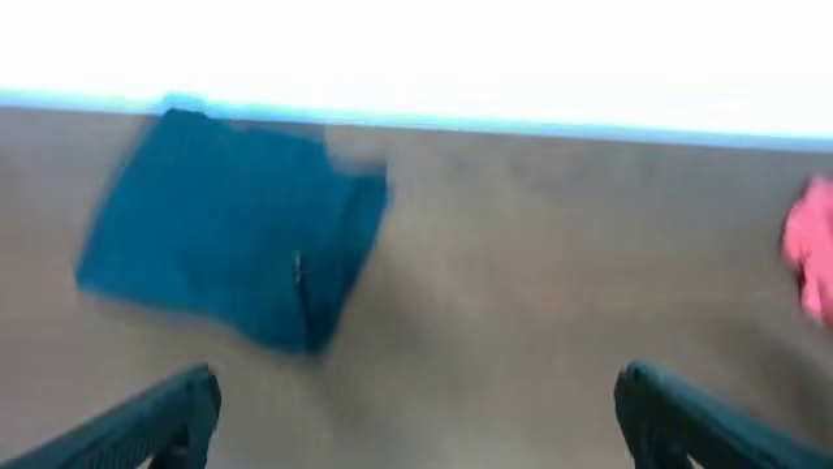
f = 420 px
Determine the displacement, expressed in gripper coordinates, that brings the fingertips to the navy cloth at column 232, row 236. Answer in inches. Left by 7.9 in, down by 5.0 in, forward by 13.1 in.
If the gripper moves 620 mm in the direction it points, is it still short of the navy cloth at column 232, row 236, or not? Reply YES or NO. NO.
